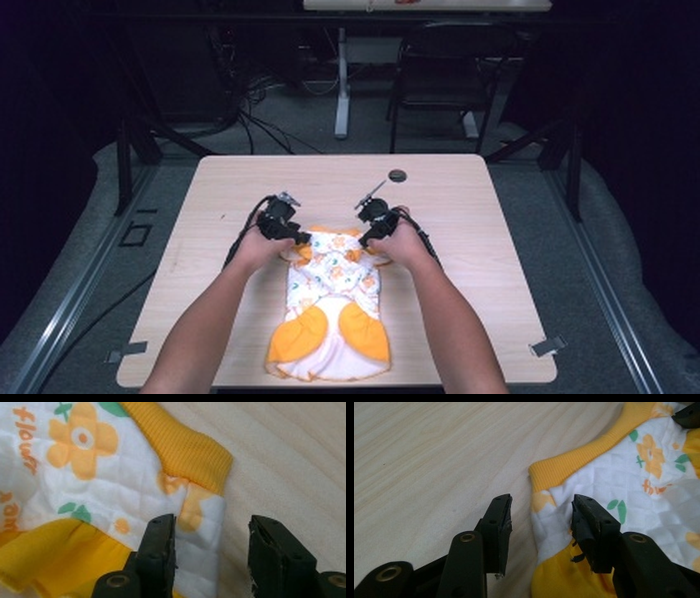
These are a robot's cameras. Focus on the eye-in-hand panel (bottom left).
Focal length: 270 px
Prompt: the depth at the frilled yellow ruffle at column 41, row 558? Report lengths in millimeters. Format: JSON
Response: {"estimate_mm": 95}

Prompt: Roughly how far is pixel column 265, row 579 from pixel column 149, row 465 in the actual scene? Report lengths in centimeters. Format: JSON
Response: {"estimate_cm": 5.9}

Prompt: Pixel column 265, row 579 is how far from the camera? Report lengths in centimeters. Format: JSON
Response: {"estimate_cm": 7.7}

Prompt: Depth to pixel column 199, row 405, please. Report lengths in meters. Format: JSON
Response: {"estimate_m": 0.133}

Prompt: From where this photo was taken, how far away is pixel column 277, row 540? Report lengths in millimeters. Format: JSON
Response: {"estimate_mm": 75}

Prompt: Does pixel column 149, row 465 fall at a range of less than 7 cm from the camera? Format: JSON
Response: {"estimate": false}

